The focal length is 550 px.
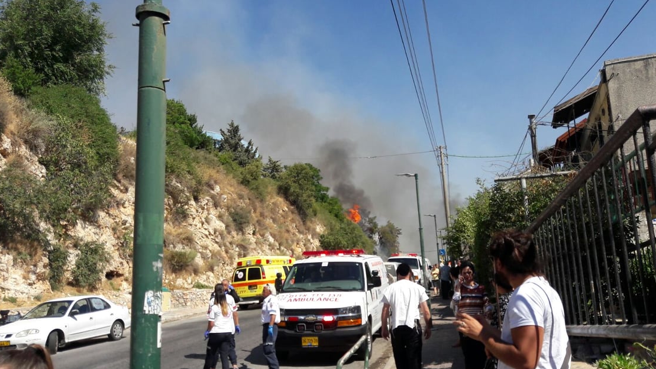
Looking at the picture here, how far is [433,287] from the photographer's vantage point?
3436 cm

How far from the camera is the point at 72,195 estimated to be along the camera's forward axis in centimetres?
2532

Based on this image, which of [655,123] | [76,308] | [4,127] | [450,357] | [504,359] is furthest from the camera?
[4,127]

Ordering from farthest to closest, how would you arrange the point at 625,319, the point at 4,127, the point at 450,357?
the point at 4,127 > the point at 450,357 > the point at 625,319

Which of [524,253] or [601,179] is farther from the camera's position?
[601,179]

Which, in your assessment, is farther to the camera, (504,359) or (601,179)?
(601,179)

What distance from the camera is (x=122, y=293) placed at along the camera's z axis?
24886 millimetres

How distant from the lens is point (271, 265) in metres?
26.0

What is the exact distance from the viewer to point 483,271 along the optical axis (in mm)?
15412

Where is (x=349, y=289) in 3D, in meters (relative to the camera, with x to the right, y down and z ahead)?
(0.45, 2.17, 11.27)

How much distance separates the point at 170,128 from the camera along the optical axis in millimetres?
39726

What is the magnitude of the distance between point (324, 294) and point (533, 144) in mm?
9728

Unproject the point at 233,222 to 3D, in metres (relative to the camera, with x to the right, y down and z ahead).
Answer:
(-6.93, 2.82, 40.34)

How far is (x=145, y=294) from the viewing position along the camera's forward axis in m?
3.69

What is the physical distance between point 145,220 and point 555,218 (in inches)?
150

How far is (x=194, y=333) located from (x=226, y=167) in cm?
2938

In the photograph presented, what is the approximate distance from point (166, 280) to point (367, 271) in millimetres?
20551

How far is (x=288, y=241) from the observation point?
47.9 meters

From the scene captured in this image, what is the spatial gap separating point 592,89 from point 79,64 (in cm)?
2980

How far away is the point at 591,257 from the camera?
14.9 ft

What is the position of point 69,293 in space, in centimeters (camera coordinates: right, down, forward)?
(-1079, 456, 2283)

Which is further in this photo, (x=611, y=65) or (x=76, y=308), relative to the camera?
(x=611, y=65)

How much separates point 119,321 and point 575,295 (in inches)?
567
